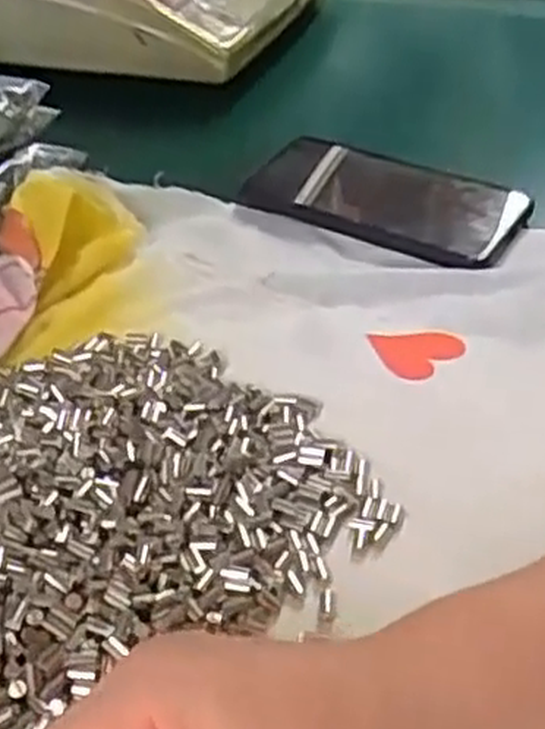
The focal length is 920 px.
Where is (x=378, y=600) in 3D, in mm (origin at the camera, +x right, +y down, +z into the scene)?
(40, 91, 353)

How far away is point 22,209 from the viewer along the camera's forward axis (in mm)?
498

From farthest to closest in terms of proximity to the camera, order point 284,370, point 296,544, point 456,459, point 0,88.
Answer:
point 0,88, point 284,370, point 456,459, point 296,544

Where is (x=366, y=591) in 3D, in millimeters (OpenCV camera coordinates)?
(36, 88, 357)

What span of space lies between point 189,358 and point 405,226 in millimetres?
155

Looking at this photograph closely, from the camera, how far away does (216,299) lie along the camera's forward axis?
502mm

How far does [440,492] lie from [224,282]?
180 mm

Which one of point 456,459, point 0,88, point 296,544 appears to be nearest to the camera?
point 296,544

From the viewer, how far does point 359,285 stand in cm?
50.6

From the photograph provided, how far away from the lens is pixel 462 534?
0.38 metres

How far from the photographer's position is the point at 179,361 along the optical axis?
0.47 metres

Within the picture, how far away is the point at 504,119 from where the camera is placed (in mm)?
966

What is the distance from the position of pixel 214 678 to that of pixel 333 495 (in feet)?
0.53

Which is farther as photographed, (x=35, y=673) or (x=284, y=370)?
(x=284, y=370)

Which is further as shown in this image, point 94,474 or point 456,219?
point 456,219

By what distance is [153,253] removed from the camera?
54.5cm

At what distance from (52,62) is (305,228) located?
1.044ft

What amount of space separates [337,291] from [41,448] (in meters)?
0.20

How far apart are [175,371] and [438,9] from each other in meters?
0.55

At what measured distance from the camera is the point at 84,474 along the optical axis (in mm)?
376

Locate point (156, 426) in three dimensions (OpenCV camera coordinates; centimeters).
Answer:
(-5.3, 2.8, 41.1)

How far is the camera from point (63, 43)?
730 mm

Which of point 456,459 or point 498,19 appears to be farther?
point 498,19
